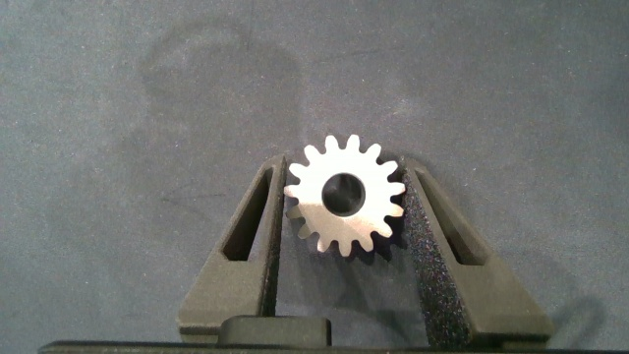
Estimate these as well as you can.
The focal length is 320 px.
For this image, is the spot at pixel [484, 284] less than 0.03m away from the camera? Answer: no
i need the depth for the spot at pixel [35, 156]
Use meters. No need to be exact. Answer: 0.14m
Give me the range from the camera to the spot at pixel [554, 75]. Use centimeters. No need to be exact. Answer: 13cm
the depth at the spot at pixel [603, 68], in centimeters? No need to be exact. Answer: 13cm
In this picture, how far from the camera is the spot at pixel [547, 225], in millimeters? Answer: 132mm
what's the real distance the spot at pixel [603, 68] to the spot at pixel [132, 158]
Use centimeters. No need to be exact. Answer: 21cm
